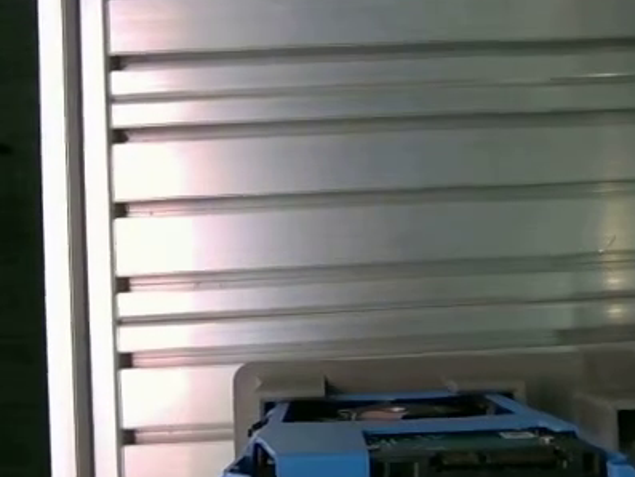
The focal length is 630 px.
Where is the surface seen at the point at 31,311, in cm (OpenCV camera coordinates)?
(-50.5, 13.0, 112.9)

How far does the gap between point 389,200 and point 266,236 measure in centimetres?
6.8

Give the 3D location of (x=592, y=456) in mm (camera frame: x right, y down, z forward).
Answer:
(79, 63, 175)

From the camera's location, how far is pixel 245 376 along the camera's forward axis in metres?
0.324

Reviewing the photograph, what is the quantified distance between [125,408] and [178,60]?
7.35 inches

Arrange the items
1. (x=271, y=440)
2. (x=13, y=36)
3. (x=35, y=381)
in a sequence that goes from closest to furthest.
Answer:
1. (x=271, y=440)
2. (x=35, y=381)
3. (x=13, y=36)

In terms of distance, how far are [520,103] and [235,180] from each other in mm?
159

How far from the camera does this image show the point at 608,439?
0.929 ft

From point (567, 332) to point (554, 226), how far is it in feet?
0.188

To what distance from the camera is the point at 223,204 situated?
340 mm

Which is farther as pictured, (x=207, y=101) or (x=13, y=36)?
(x=13, y=36)

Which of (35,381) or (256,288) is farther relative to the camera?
(35,381)

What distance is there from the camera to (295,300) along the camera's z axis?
334 mm

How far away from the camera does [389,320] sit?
0.332 metres

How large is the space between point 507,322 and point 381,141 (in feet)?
0.387

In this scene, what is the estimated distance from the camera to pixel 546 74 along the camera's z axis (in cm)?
34.5

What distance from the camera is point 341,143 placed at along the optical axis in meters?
0.342

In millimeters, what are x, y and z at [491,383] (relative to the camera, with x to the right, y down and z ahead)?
(91, 76, 323)

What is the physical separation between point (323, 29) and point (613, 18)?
0.160 meters

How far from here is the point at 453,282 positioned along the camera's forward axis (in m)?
0.334

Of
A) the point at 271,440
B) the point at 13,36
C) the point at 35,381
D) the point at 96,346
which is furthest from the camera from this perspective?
the point at 13,36

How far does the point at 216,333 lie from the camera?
0.332 m
